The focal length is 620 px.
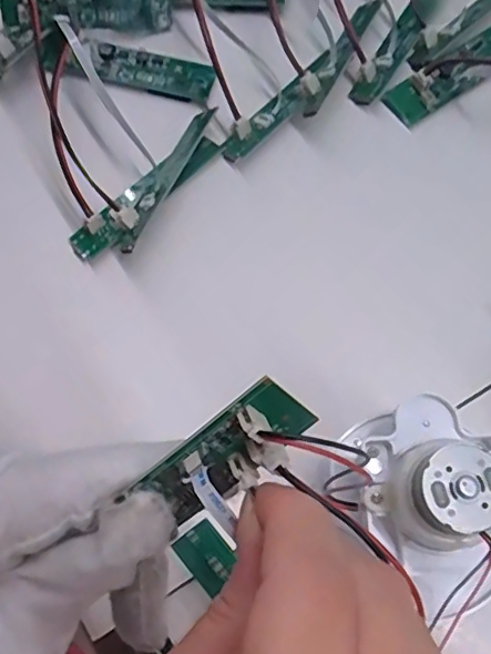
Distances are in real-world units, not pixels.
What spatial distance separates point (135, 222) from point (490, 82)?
0.19 meters

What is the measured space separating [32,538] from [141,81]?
0.823 ft

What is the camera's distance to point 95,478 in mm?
137

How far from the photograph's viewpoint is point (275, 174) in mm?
306

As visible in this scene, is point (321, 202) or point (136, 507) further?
point (321, 202)

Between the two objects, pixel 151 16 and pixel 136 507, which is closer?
pixel 136 507

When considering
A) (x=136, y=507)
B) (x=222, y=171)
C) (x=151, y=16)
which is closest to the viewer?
(x=136, y=507)

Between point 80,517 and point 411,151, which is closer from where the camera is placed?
point 80,517

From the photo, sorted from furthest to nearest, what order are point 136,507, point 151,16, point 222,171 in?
1. point 151,16
2. point 222,171
3. point 136,507

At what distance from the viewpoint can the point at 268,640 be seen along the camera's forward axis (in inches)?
3.86

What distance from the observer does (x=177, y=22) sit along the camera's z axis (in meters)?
0.34

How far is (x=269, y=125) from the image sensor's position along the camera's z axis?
309 mm

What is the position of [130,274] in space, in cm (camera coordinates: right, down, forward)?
(-5.4, -2.3, 28.8)

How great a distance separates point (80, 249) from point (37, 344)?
1.87 inches

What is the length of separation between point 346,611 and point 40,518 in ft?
0.22

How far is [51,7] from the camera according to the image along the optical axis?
30.9 centimetres

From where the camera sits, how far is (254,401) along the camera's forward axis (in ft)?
0.44

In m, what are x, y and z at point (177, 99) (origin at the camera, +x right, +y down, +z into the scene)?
(-0.034, -0.112, 0.318)

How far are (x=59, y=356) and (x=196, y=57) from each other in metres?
0.17

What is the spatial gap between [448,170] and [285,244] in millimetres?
91

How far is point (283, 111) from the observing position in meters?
0.31

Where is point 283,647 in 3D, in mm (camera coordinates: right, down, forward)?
(6, 52, 97)

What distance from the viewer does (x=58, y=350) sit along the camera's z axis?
0.933ft
